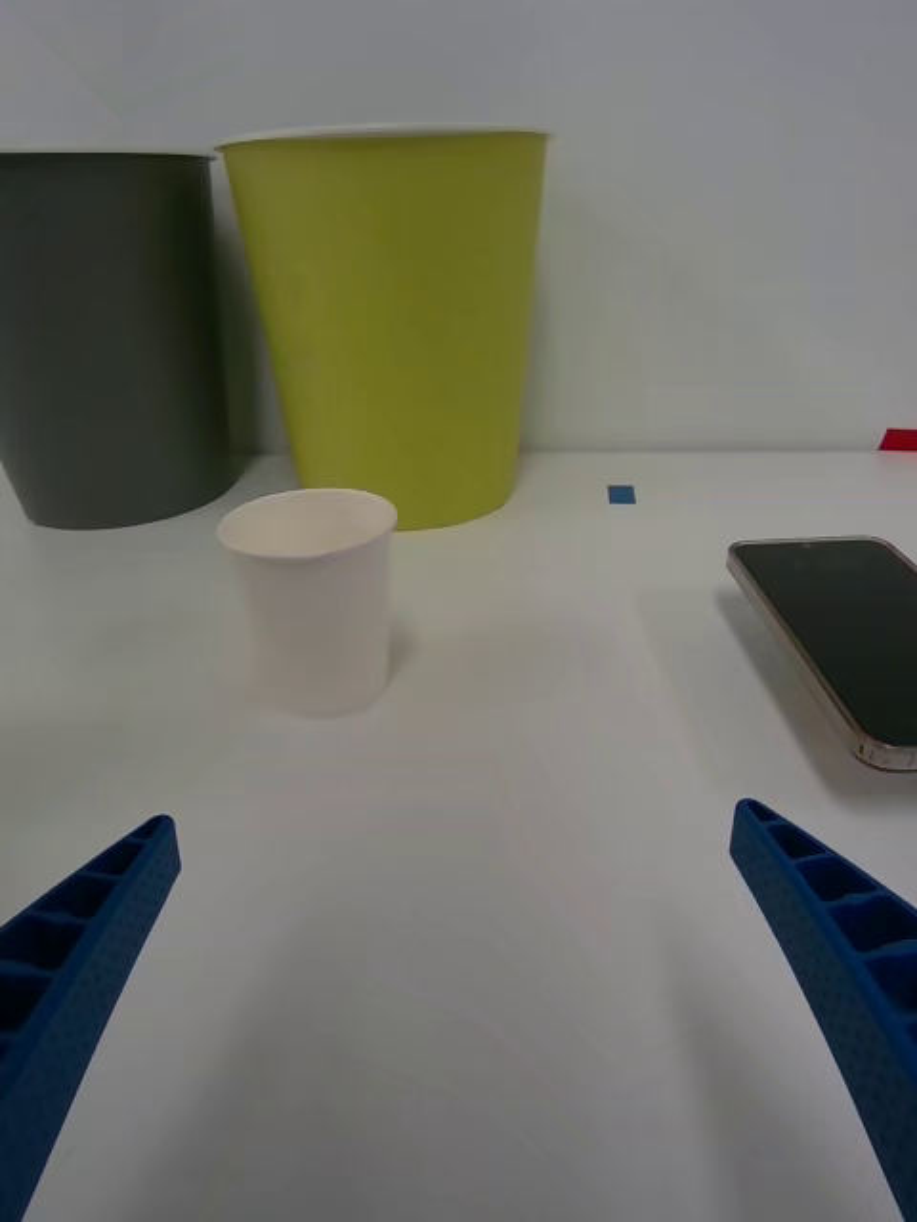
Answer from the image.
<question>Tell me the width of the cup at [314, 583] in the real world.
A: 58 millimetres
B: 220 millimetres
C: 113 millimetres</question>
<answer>A: 58 millimetres</answer>
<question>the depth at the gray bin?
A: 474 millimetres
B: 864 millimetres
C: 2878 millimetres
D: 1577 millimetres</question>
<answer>A: 474 millimetres</answer>
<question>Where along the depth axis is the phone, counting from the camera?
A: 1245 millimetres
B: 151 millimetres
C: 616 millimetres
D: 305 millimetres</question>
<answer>D: 305 millimetres</answer>
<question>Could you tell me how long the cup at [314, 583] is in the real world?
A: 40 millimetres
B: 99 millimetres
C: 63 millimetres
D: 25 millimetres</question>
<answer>B: 99 millimetres</answer>
